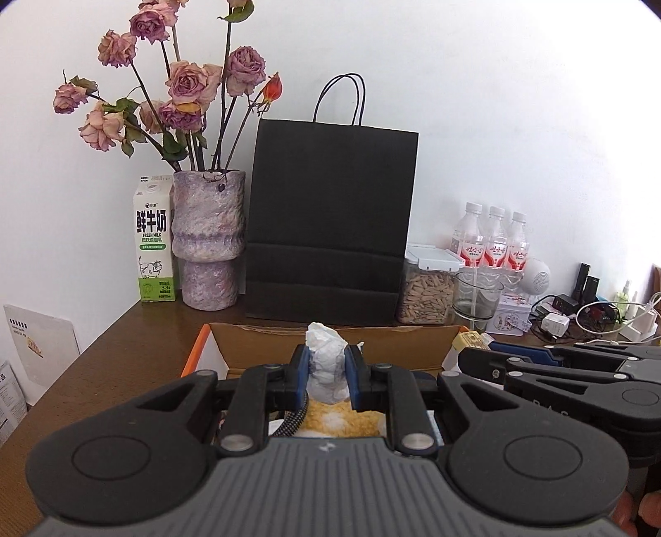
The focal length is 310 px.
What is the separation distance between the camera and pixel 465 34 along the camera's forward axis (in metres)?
0.46

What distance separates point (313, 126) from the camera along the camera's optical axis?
438 mm

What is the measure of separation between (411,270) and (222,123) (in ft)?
1.24

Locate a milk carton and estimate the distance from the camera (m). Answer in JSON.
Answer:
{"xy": [154, 244], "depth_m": 0.488}

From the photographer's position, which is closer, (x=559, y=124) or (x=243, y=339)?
(x=243, y=339)

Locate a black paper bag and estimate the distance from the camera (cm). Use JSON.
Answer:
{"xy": [331, 223], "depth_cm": 47.6}

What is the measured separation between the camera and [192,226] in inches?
17.76

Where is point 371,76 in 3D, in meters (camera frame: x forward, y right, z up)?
(0.495, 0.082, 0.380)

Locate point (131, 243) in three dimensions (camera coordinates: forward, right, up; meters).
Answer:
(0.581, -0.434, 0.074)

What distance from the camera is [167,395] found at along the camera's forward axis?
78 millimetres

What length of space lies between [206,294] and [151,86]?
0.46 metres

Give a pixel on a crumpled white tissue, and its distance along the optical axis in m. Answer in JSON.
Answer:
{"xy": [326, 364], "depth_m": 0.137}

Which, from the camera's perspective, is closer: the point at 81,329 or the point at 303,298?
the point at 303,298

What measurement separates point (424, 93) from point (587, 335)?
0.63 meters

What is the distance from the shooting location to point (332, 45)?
470 mm

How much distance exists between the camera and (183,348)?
1.317 ft

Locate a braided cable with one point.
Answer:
[291,421]

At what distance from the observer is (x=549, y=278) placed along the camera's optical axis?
0.56 metres

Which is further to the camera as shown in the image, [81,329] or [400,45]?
[81,329]

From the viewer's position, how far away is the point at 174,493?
4.0cm

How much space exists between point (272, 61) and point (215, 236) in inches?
13.95

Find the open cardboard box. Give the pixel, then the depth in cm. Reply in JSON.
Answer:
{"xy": [275, 345], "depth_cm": 35.8}
